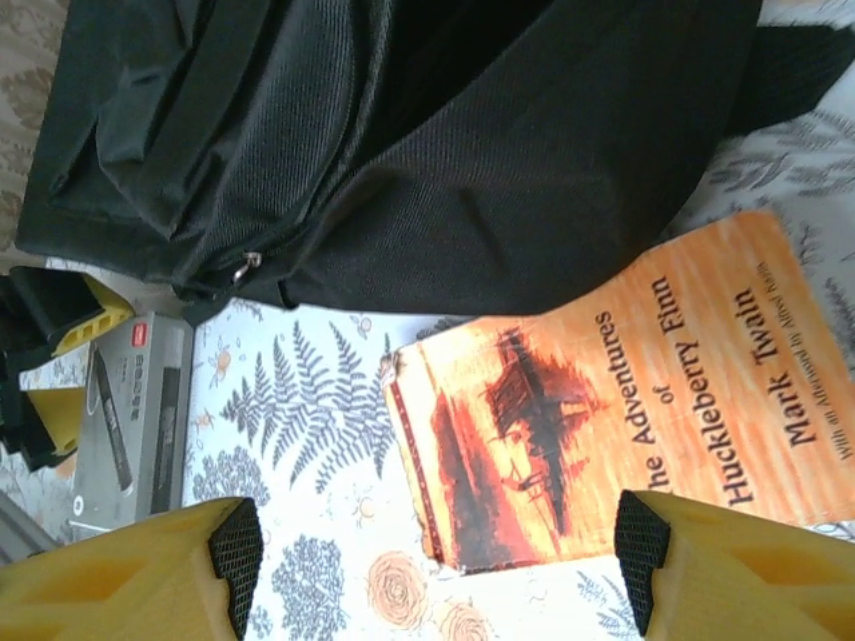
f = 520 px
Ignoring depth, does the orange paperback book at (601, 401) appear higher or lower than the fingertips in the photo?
Higher.
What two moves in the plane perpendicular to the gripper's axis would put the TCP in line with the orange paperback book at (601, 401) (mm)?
Right 66 millimetres and down 43 millimetres.
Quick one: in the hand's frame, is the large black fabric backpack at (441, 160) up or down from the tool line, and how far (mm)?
Up 51 millimetres.
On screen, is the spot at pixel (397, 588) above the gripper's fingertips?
No.
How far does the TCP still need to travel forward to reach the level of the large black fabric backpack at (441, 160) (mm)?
75 millimetres.
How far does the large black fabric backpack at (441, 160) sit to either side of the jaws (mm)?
Right 2 millimetres.
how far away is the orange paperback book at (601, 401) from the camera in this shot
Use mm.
203 millimetres.
